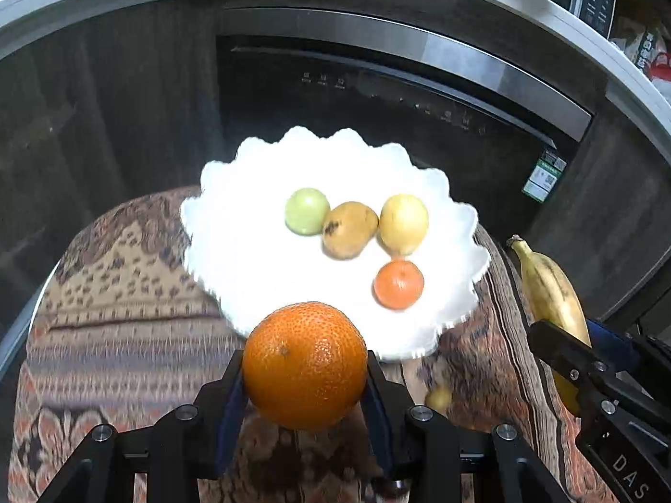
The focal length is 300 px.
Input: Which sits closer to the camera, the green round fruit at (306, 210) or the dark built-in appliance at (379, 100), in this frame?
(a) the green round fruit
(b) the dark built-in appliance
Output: a
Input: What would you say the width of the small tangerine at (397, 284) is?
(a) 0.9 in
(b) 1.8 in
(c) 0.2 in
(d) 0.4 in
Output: b
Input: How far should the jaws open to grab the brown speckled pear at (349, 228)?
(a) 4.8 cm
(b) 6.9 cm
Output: a
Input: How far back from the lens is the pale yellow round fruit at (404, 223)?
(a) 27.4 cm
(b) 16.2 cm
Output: a
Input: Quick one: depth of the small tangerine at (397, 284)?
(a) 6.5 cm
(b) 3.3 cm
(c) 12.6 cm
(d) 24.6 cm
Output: d
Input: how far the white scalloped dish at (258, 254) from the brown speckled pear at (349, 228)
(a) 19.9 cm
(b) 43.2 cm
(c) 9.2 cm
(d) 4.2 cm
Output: c
